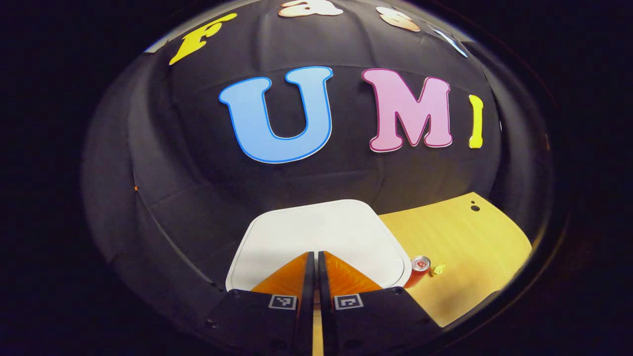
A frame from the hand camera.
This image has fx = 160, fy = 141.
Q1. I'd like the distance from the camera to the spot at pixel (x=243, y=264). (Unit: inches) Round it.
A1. 6 inches, roughly.

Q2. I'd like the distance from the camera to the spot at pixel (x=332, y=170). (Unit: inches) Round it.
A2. 20 inches, roughly.

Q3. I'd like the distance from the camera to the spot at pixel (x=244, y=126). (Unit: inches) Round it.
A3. 16 inches, roughly.

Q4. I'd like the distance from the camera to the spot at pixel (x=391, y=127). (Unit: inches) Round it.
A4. 17 inches, roughly.

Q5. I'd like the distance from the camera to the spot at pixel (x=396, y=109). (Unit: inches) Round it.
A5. 15 inches, roughly.

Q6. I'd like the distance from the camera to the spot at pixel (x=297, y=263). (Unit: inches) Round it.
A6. 5 inches, roughly.

